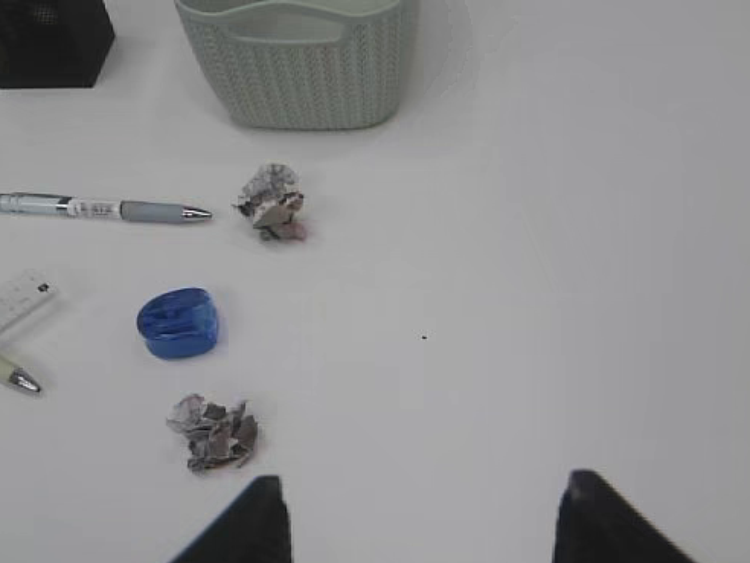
[request] Do we move right or left to line up with the basket located at (x=290, y=64)?
[reply] left
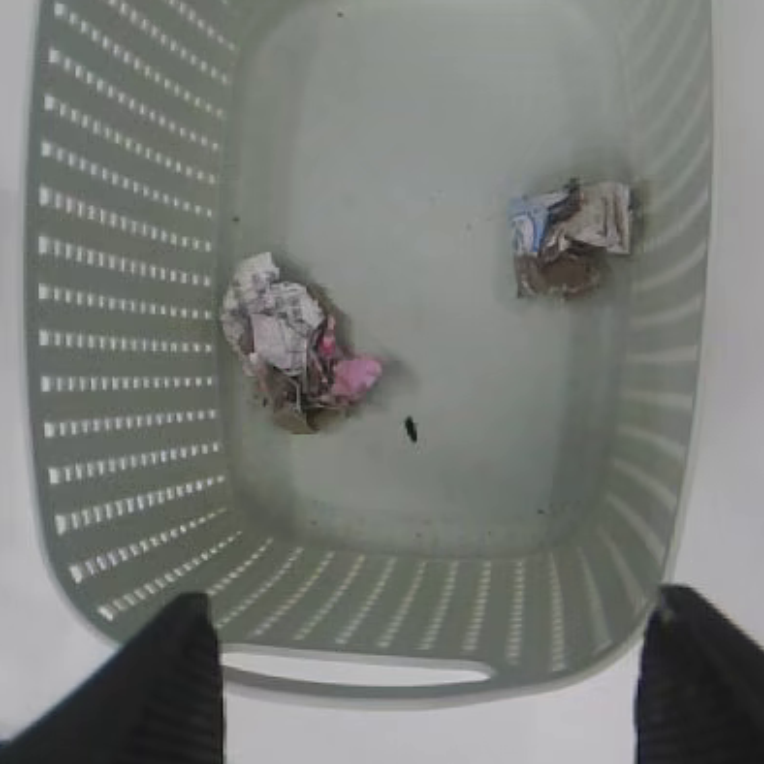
[request] Do we move right or left to line up with the basket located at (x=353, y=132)?
[reply] left
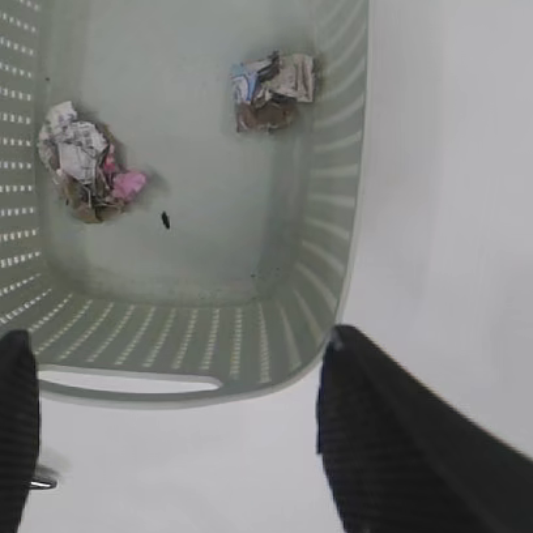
[request] Do we move right or left to line up with the basket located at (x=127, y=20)?
[reply] left
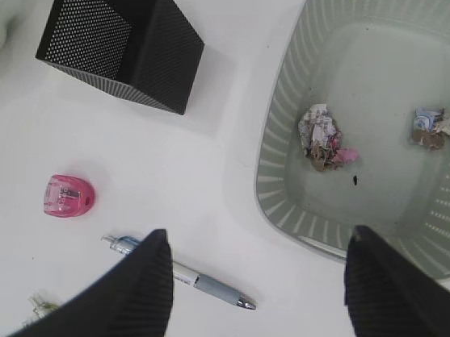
[request] Do we move right or left to line up with the pen holder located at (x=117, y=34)?
[reply] left
